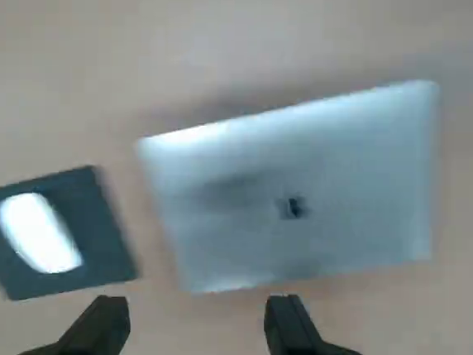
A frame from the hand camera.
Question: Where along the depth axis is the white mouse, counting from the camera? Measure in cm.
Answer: 40.2cm.

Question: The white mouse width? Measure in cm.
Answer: 11.6cm.

